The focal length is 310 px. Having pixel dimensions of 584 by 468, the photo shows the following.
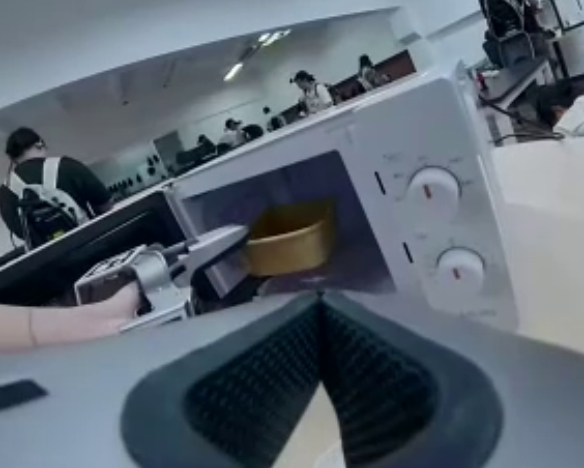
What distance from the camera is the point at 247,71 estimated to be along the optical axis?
4.235 meters

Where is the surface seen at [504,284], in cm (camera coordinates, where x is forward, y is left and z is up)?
(23.4, -17.1, -5.2)

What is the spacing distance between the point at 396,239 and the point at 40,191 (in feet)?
4.984

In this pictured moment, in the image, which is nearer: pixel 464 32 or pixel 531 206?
pixel 531 206

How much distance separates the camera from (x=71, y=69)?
215.1 cm

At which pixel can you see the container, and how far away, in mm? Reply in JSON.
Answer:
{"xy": [286, 239], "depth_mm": 341}

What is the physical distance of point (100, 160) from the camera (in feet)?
11.968

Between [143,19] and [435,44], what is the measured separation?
13.487 ft

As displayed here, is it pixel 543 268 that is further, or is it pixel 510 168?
pixel 510 168

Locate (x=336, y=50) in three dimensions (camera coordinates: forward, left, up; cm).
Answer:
(433.0, -67.8, 286.9)

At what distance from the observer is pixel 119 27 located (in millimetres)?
2255

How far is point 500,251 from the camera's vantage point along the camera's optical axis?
220mm

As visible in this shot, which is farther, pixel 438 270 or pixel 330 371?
pixel 438 270

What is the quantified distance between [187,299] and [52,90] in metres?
2.931

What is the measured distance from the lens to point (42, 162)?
4.255 ft

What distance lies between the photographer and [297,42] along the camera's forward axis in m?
4.246

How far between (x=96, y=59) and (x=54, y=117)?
1.578 meters

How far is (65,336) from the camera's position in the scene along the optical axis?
25.4cm
